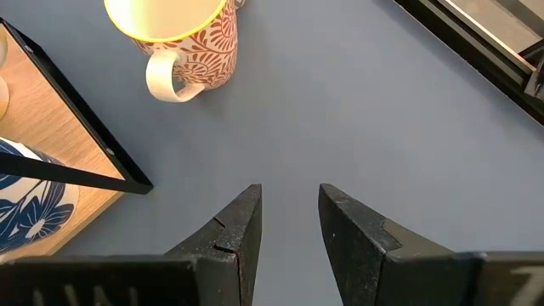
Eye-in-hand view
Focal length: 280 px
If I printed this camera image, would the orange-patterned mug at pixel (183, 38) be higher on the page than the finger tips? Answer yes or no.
Yes.
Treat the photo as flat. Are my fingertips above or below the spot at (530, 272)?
Above.
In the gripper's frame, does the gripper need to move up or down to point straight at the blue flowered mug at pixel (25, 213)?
Down.
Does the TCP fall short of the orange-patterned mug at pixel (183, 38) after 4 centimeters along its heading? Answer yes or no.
Yes.
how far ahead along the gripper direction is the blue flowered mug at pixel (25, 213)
~2.6 centimeters.
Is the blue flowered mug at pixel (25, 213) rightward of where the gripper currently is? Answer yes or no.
No.
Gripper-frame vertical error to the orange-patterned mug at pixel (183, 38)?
Up by 6.3 centimeters.
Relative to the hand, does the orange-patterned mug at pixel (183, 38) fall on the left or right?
Left.
